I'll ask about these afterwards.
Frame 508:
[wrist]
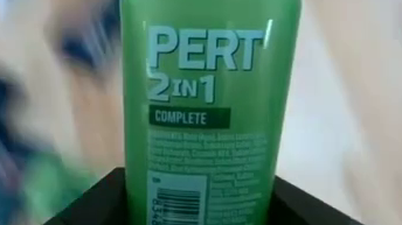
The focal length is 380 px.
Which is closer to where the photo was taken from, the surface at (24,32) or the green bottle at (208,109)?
green bottle at (208,109)
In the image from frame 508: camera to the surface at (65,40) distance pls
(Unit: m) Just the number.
0.273
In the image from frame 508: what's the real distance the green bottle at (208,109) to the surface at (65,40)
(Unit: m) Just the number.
0.228
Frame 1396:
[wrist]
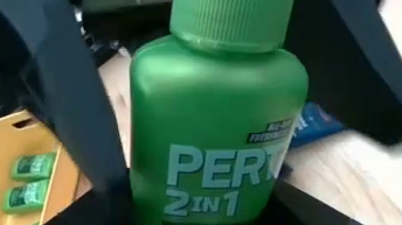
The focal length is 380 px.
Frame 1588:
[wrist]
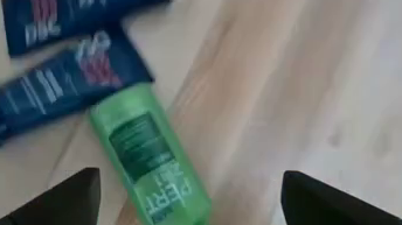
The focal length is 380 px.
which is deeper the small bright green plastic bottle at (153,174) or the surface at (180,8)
surface at (180,8)
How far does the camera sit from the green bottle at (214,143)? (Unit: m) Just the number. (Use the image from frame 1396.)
0.072
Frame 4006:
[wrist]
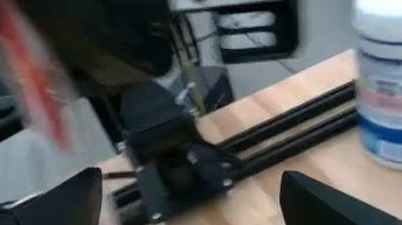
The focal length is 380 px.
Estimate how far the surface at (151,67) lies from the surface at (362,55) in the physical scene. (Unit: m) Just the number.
0.359
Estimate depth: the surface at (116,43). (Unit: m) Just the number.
0.119
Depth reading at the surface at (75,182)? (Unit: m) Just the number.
0.092
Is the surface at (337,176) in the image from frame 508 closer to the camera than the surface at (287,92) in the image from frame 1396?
No
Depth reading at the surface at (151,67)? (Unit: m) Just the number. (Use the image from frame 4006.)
0.137
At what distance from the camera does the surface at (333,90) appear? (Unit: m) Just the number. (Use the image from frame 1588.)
0.234
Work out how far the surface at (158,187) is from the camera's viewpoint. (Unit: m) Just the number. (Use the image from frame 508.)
0.081
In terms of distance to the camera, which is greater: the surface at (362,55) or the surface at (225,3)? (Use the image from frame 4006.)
surface at (362,55)
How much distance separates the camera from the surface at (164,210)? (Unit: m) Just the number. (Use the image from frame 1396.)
0.080
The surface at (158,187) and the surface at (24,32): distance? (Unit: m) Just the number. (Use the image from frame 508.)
0.245
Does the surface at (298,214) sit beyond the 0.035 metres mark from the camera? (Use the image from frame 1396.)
Yes
